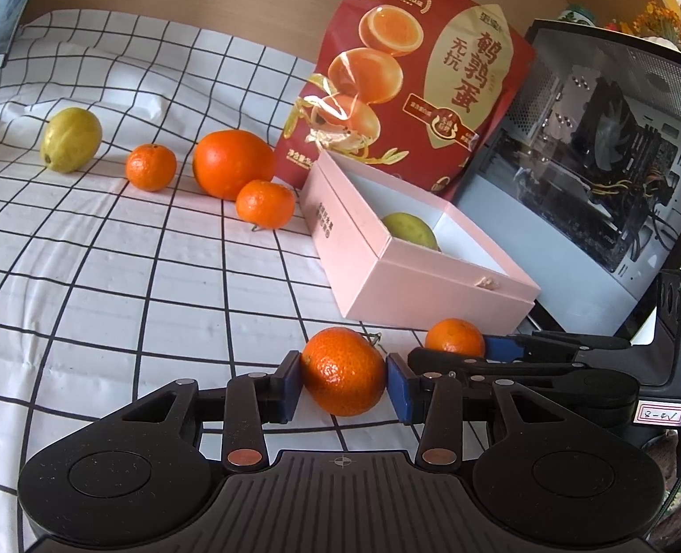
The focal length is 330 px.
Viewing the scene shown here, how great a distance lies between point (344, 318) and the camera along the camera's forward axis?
0.230 metres

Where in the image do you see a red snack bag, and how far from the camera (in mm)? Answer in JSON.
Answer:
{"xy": [429, 78], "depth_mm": 341}

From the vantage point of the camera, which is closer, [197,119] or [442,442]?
[442,442]

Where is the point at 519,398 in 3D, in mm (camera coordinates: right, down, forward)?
(52, 35, 81)

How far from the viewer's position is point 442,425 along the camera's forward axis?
0.072 meters

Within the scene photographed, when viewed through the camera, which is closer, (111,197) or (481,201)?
(111,197)

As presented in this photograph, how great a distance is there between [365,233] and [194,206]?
15.3 centimetres

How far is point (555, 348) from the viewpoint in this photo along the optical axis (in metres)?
0.187

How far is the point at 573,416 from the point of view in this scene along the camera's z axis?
6.4 cm

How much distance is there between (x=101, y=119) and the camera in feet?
0.857

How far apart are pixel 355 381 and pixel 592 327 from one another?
0.982 feet

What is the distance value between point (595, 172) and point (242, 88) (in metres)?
0.485

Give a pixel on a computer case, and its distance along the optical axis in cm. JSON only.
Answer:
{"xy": [583, 167], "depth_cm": 33.0}

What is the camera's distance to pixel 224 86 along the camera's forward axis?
14.71 inches

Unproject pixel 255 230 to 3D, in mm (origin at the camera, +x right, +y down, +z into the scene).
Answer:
(-73, -40, 276)

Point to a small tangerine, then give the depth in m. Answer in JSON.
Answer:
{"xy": [150, 167], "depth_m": 0.231}

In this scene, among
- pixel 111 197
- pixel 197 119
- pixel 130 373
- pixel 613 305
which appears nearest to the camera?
pixel 130 373

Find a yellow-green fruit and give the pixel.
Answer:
(71, 138)

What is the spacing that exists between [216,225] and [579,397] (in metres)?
0.268

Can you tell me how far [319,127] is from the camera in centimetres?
37.5

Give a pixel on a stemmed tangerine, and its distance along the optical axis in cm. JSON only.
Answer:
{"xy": [342, 370], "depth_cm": 12.7}

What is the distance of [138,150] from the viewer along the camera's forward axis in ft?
0.751

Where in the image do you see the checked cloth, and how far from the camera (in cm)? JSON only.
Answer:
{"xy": [119, 277], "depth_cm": 16.3}
